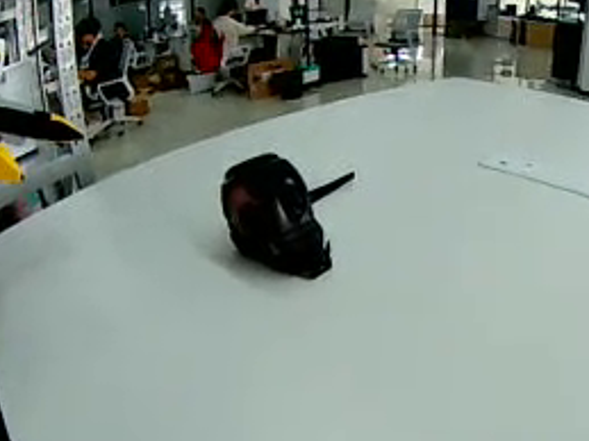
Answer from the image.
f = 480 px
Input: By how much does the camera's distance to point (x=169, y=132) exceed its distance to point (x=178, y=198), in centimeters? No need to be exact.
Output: 351 cm
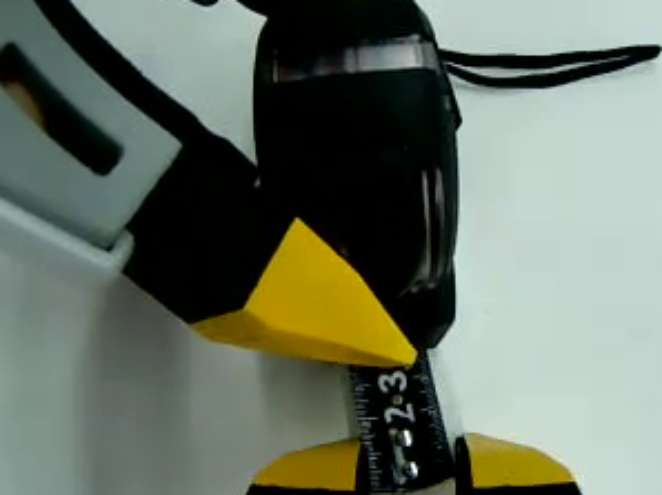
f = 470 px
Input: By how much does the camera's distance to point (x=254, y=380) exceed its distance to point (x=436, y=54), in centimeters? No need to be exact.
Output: 5 cm
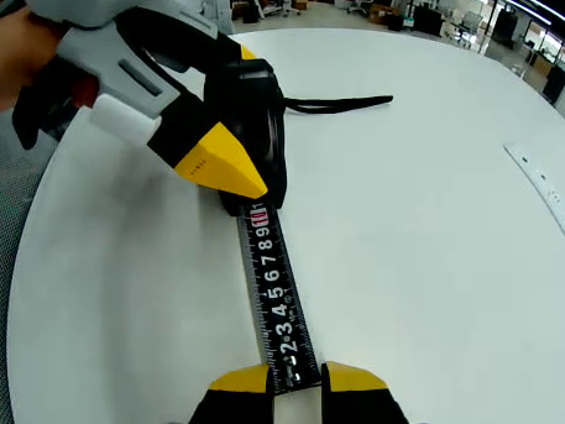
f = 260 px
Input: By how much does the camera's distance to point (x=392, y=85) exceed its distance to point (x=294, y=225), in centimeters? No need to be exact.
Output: 13 cm
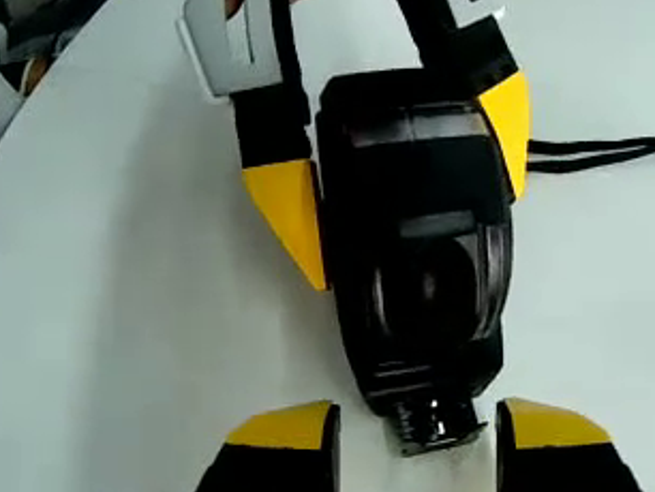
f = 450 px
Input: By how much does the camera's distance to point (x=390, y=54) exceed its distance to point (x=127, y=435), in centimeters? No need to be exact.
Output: 13 cm
